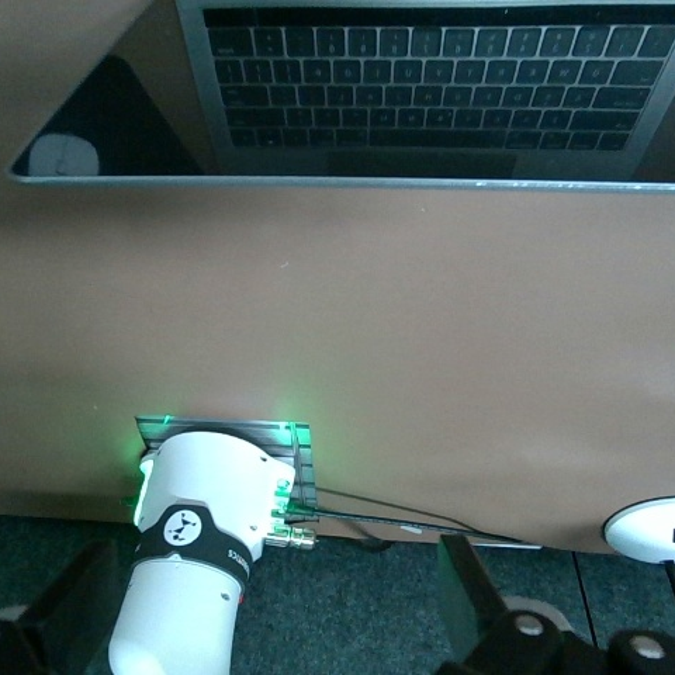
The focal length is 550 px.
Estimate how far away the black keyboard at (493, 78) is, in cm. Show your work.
Actual span ≈ 26.7 cm
Edges: (217, 78), (657, 78)
Span in the image = 657 - 217 = 440 px
Depth = focal length * actual span / span in the image = 550 * 26.7 / 440 = 33.4 cm
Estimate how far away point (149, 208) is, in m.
0.417
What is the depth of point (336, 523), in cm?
74.0
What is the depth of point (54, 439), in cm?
65.5
